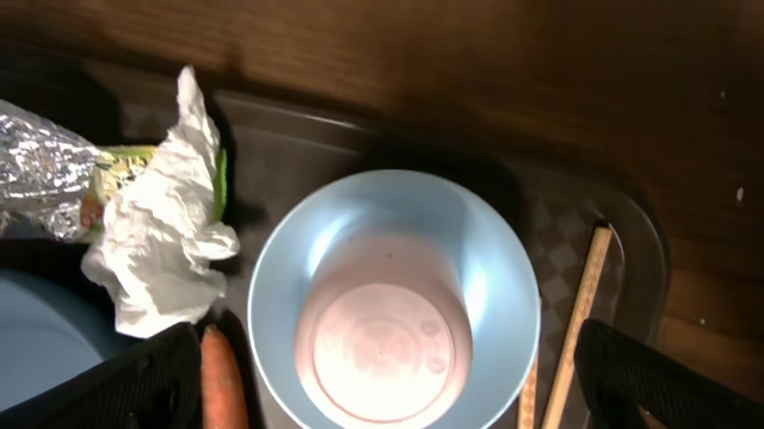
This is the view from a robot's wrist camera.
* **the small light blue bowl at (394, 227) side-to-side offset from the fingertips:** 6mm right.
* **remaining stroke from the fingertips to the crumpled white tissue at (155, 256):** 81mm.
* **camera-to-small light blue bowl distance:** 154mm.
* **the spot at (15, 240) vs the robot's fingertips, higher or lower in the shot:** Higher.
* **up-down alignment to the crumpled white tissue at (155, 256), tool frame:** 22mm down.
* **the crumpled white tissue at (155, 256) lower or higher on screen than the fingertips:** Higher.
